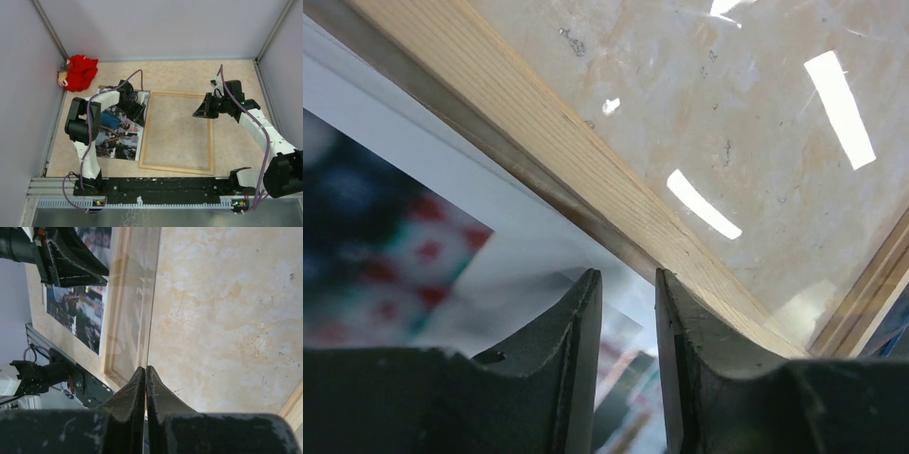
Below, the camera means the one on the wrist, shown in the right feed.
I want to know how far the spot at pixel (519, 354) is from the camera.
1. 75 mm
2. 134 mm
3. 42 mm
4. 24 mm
1
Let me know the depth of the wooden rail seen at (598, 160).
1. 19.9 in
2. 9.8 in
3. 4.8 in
3
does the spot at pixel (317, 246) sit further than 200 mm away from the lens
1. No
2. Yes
1
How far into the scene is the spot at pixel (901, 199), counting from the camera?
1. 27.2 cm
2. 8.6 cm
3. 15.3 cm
1
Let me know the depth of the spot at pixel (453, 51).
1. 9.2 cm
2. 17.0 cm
1
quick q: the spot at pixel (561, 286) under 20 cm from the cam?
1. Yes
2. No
1
